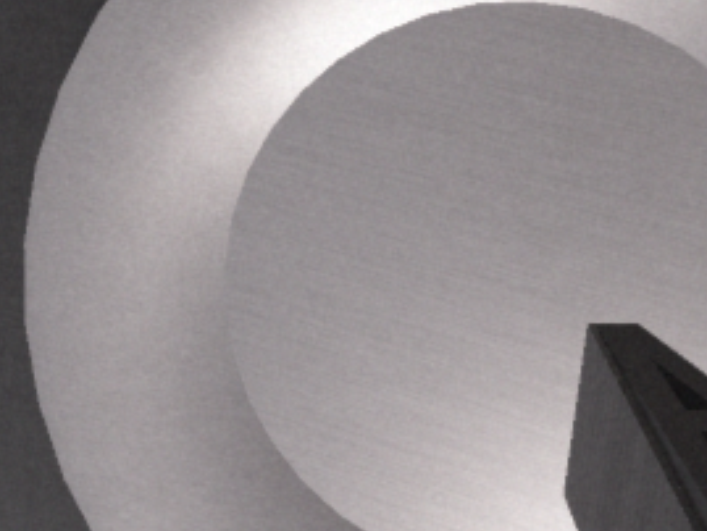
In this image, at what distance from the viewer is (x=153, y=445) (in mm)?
335

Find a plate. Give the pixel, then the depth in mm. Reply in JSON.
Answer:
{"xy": [492, 180], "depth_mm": 320}

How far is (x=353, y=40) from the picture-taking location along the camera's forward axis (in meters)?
0.322

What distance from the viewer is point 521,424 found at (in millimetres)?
323

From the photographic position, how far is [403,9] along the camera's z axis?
1.046 ft

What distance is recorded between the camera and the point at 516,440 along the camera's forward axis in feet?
1.063

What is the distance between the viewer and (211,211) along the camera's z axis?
1.090 ft

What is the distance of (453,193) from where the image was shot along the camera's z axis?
322 millimetres
